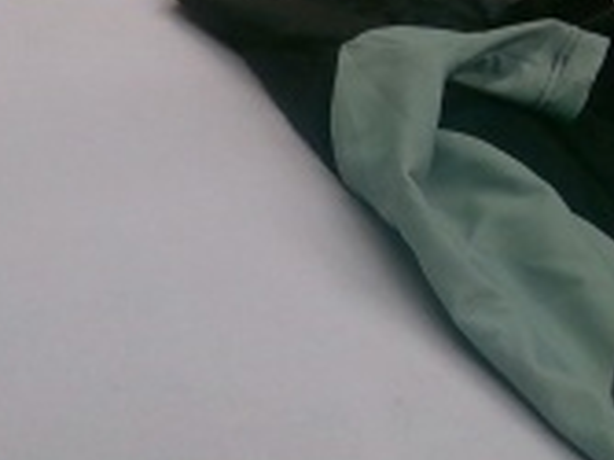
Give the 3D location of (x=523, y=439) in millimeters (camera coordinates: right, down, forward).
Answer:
(53, 53, 215)

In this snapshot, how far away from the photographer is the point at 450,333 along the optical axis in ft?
0.803

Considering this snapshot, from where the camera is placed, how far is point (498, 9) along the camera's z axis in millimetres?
492

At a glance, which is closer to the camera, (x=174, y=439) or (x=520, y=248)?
(x=174, y=439)

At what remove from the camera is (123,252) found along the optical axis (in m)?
0.238

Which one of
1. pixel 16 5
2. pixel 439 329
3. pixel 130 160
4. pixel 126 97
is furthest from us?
pixel 16 5

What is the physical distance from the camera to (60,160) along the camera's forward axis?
270mm

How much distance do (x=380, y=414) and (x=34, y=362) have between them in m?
0.088

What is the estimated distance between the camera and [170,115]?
1.042 ft

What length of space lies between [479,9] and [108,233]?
1.052 feet

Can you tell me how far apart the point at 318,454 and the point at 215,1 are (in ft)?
0.852

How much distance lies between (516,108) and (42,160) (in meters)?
0.173

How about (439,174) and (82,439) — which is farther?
(439,174)

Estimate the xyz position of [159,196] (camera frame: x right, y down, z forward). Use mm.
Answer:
(-50, -11, 267)

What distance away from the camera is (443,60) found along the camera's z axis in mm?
294

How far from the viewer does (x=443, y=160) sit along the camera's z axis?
0.946 ft

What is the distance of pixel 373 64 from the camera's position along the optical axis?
304 millimetres

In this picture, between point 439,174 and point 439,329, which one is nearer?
point 439,329

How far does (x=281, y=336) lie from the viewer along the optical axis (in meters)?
0.224

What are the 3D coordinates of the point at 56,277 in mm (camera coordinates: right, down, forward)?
(-71, 14, 219)

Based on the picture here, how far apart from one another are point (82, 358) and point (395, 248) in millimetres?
118

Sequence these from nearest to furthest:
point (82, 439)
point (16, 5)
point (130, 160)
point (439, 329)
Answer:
1. point (82, 439)
2. point (439, 329)
3. point (130, 160)
4. point (16, 5)

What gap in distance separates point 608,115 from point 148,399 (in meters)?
0.237
